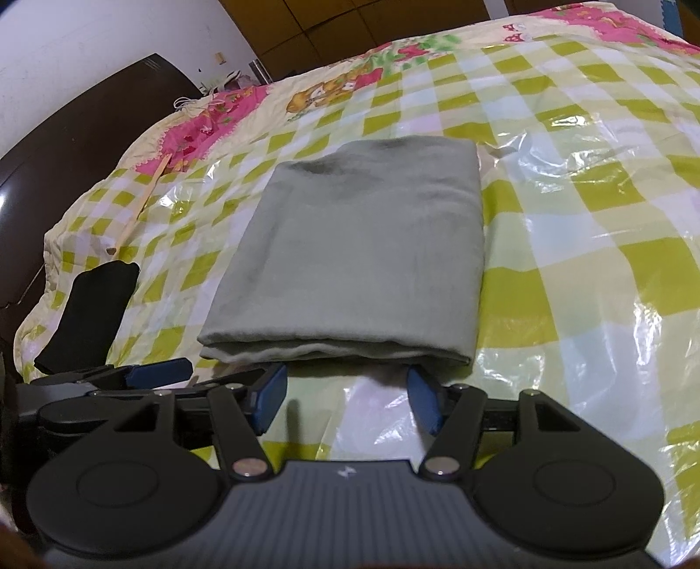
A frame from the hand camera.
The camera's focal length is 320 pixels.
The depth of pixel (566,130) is 0.235 meters.
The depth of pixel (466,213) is 0.204 meters.
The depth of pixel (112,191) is 0.721 meters.
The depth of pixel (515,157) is 0.254 meters.
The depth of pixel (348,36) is 1.732 meters.
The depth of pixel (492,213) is 0.223 meters.
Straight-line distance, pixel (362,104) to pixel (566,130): 0.366 meters.
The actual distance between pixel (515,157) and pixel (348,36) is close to 2.210 meters.
